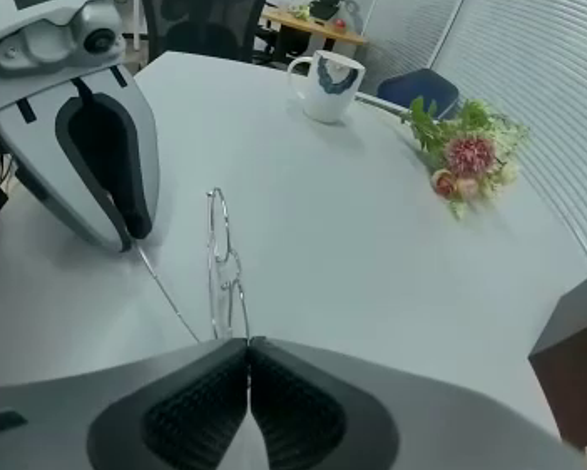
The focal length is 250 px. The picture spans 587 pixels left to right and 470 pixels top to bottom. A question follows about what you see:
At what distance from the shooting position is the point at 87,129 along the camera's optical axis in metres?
0.124

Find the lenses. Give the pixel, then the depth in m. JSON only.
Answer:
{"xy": [221, 241], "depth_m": 0.188}

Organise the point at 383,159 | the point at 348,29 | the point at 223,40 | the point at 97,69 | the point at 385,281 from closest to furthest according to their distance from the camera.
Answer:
1. the point at 97,69
2. the point at 385,281
3. the point at 383,159
4. the point at 223,40
5. the point at 348,29

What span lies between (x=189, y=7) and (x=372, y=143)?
864 millimetres

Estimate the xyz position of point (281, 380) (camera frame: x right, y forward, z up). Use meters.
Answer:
(-0.003, 0.083, -0.051)

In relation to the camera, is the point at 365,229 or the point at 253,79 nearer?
the point at 365,229

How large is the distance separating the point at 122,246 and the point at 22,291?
0.086m

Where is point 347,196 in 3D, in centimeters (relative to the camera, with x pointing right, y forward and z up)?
(5.7, 26.9, 4.0)

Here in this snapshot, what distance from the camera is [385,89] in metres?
1.079

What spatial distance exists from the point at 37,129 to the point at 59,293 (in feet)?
0.346

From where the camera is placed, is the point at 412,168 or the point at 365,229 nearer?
the point at 365,229

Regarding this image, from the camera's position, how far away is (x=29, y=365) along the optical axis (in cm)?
9.1

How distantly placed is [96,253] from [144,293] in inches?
1.96

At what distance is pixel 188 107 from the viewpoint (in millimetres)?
289

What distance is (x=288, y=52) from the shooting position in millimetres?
1861

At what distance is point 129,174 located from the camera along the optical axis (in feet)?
0.437

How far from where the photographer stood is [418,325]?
19.7 centimetres

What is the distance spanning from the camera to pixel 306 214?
23.4 cm
